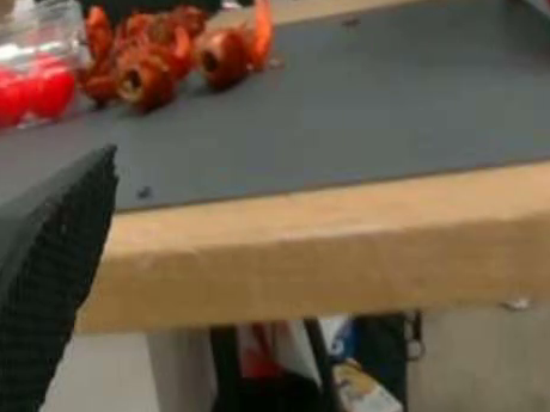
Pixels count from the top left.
Of the spot at pixel 318,97 and the spot at pixel 294,63, nearest the camera position is the spot at pixel 318,97.
Of the spot at pixel 205,114 and the spot at pixel 387,211, nearest the camera position is the spot at pixel 387,211.
Of the spot at pixel 220,241 and the spot at pixel 305,362, nearest the camera position is the spot at pixel 220,241.
